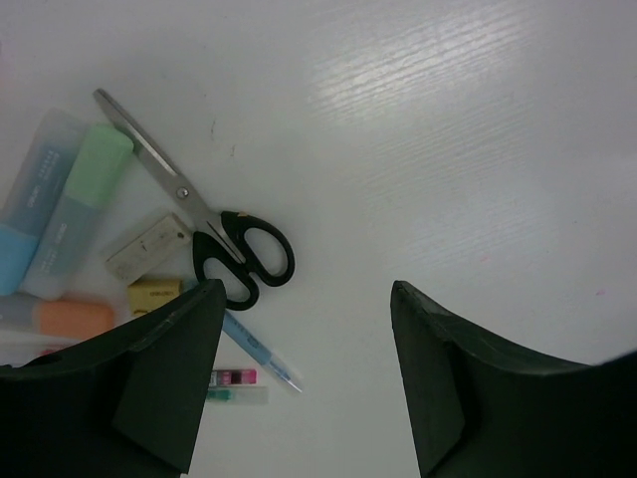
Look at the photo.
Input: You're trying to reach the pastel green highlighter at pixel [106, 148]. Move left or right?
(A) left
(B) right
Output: A
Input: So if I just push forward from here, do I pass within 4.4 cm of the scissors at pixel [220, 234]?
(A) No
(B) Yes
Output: A
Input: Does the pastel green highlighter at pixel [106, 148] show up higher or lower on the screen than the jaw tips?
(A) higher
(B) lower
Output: A
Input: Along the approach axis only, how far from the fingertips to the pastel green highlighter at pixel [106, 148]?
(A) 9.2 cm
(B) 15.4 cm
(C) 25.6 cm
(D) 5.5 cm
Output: A
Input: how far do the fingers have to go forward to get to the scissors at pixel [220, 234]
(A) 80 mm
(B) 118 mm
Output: A
